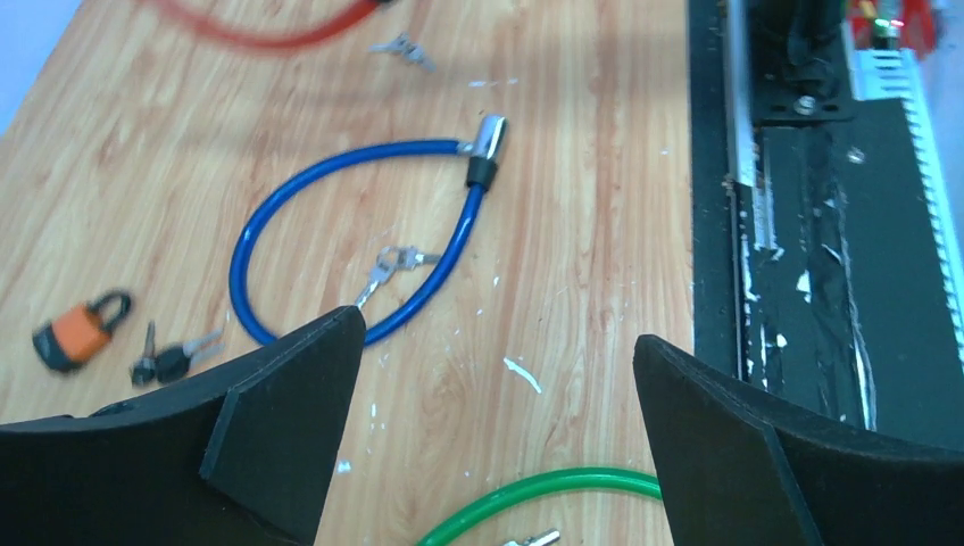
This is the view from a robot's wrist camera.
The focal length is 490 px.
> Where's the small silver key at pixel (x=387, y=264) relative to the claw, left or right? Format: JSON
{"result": "left"}
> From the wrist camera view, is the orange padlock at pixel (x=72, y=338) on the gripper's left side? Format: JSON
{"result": true}
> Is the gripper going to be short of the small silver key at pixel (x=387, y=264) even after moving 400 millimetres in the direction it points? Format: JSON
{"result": false}
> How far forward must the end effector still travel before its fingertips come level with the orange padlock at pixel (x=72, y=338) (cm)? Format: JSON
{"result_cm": 12.2}
